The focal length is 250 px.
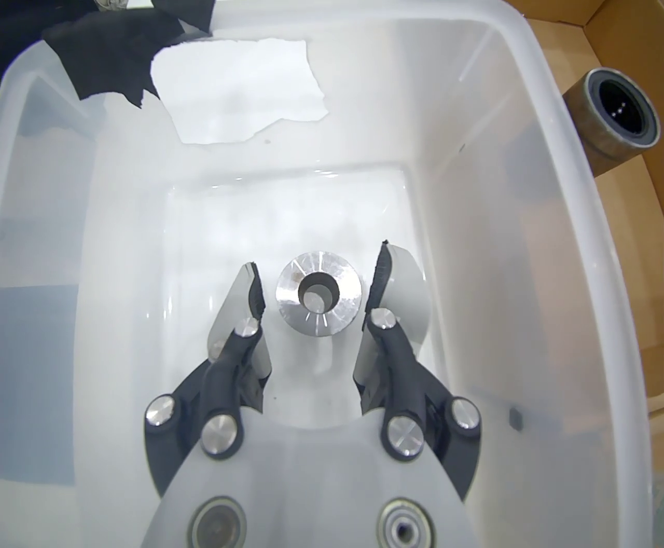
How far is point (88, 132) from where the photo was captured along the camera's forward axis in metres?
0.111

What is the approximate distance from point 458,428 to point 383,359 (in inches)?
1.03

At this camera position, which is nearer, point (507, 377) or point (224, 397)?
point (224, 397)

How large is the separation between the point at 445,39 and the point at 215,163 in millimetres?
139

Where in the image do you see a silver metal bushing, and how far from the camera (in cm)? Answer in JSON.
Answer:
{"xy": [317, 300], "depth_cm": 11.8}

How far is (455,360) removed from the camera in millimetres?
141

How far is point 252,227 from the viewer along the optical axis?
0.550ft

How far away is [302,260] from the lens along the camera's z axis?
11.3cm

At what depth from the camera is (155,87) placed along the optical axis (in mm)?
102

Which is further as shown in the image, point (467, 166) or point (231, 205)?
point (231, 205)

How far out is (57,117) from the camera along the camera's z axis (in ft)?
0.312

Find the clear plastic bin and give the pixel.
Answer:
[519, 155]

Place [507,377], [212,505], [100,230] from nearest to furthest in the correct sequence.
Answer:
1. [212,505]
2. [507,377]
3. [100,230]

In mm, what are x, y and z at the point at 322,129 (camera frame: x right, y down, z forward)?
(-1, -75, 139)

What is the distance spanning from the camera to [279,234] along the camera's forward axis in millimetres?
167

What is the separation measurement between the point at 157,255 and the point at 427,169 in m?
0.182

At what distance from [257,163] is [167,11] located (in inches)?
3.47

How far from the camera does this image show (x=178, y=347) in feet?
0.496

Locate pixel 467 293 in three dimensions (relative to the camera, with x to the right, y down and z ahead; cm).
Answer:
(7.3, 1.6, 12.5)
